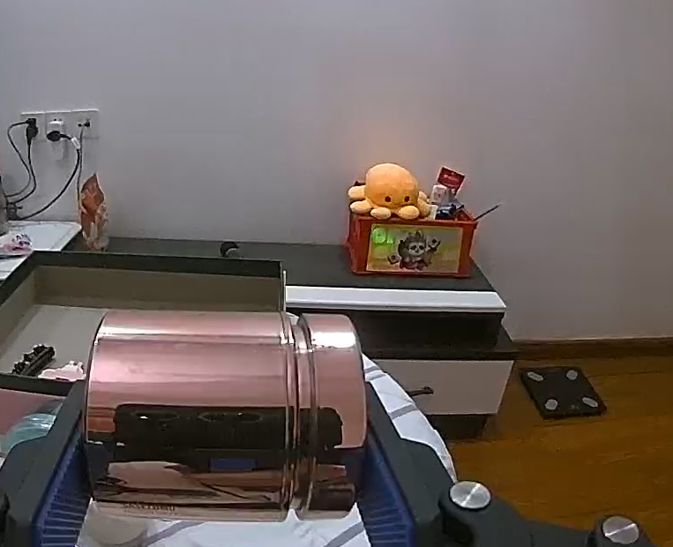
the spot at (107, 264) vs the spot at (462, 302), which is further away -> The spot at (462, 302).
which one is more distant the spot at (227, 212) or the spot at (73, 322) -> The spot at (227, 212).
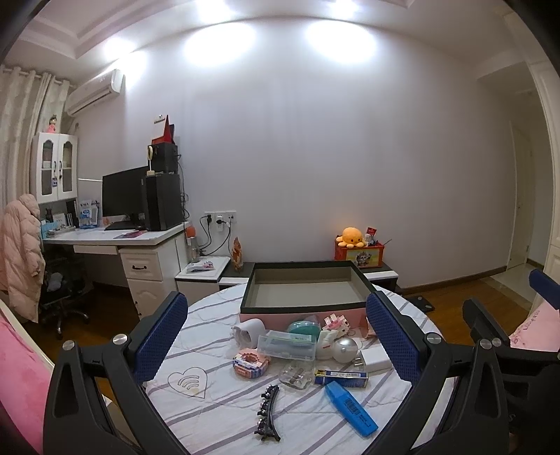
the spot at (222, 384) vs the spot at (336, 54), which is further away -> The spot at (336, 54).
which one is more distant the spot at (140, 228) or the spot at (414, 250) -> The spot at (414, 250).
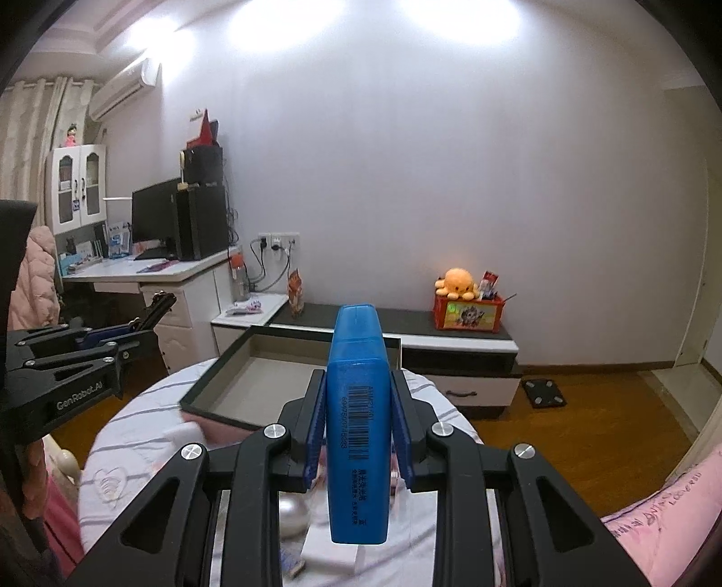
the spot at (589, 356) vs the spot at (422, 437), which is further away -> The spot at (589, 356).
which one is more distant the spot at (307, 349) or the spot at (335, 202) -> The spot at (335, 202).
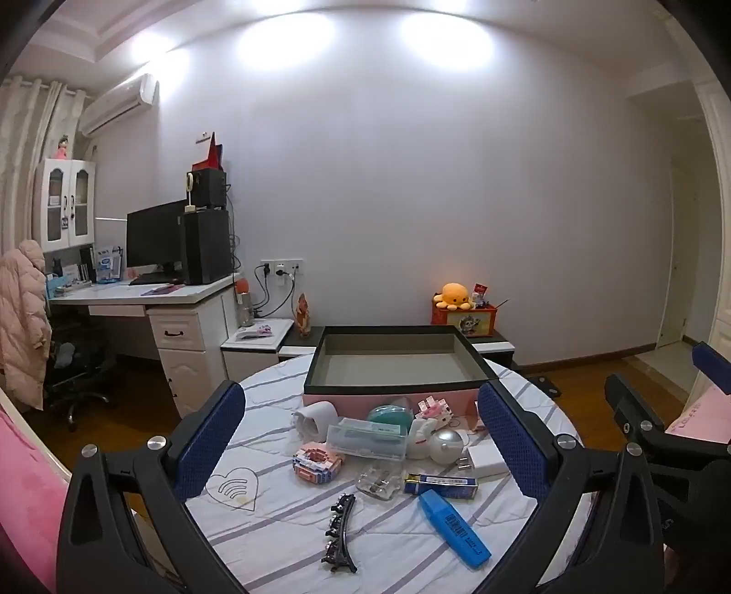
the spot at (277, 443) vs the spot at (428, 216), which is further away -> The spot at (428, 216).
which one is more distant the spot at (162, 142) or the spot at (390, 336) -> The spot at (162, 142).
